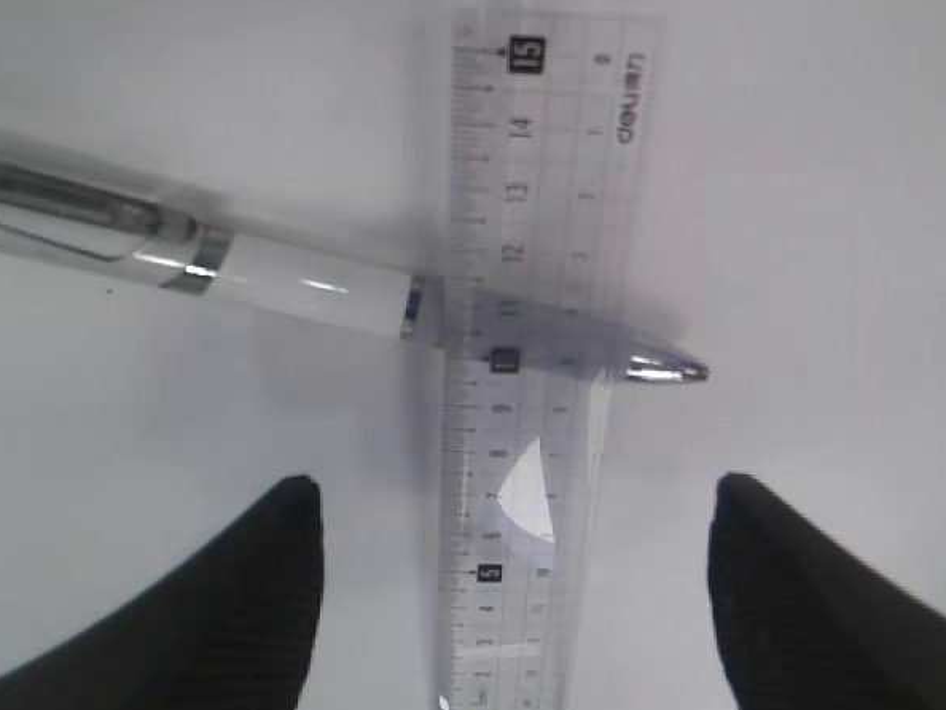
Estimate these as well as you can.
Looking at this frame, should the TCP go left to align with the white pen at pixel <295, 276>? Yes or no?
yes

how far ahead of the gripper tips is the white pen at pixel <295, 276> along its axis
Looks like 0.020m.

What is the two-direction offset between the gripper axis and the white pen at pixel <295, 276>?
Shift 0.036m left and 0.035m up.

